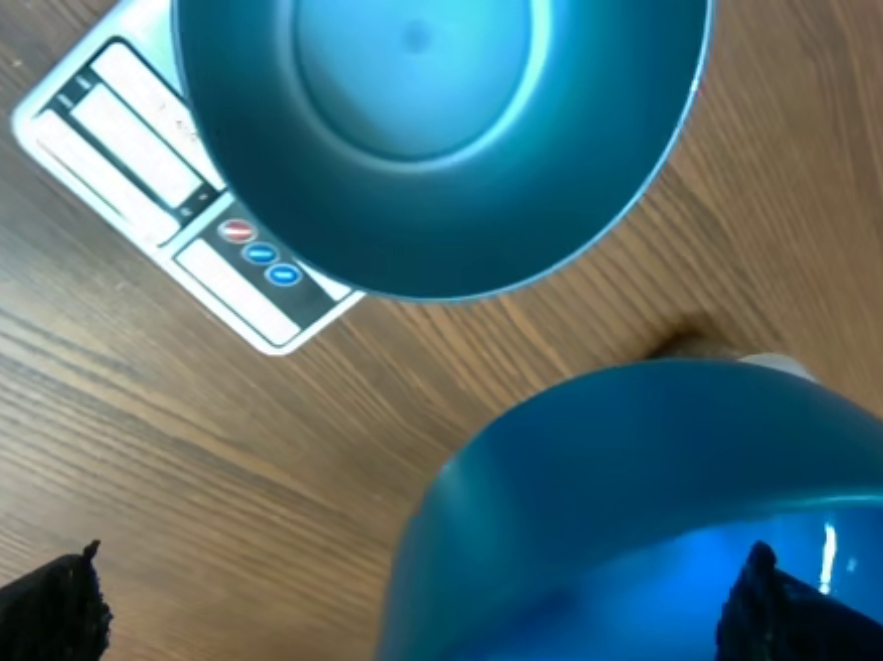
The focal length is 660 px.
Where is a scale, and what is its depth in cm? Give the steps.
Location: (103, 123)
Edges: (77, 45), (279, 353)
Span in the image = sqrt((279 - 77)**2 + (353 - 45)**2) = 368 px
Actual span ~ 15.3 cm
Distance = focal length * actual span / span in the image = 660 * 15.3 / 368 = 27.4 cm
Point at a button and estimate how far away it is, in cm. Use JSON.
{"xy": [283, 281], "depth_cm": 30.7}
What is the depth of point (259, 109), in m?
0.229
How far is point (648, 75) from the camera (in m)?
0.232
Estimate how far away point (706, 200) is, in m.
0.367
